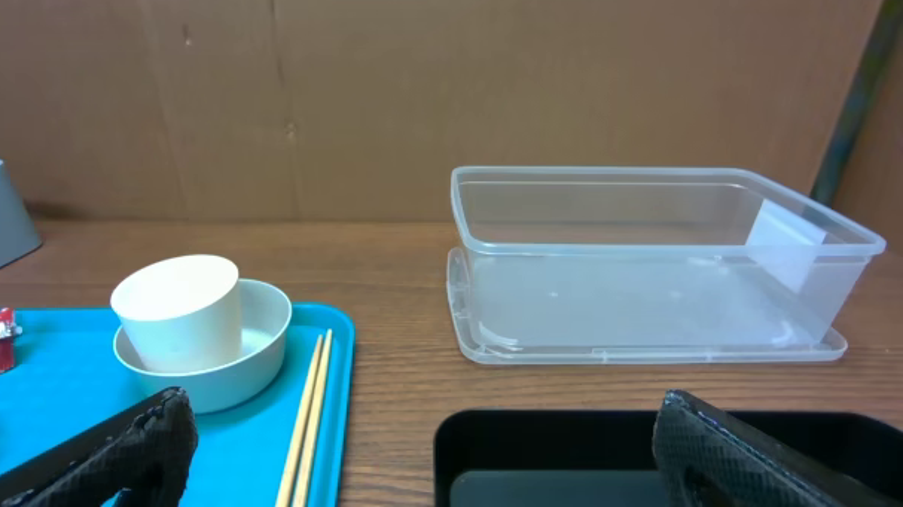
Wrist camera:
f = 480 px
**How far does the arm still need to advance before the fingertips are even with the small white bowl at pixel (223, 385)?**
That'd be 17.8 cm.

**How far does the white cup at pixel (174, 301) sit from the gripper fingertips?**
Around 27.2 cm, I'd say.

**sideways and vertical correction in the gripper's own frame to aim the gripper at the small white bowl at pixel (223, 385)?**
It's 13.4 cm left and 15.2 cm down.

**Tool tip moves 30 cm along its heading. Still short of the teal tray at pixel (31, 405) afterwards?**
no

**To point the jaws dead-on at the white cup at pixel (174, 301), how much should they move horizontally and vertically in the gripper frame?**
Go 16.3 cm left and 9.7 cm down.

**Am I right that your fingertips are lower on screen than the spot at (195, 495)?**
No.

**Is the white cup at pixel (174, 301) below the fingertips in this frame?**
No.

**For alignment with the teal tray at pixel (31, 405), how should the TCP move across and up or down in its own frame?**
It's 27.9 cm left and 17.8 cm down in the gripper's frame.

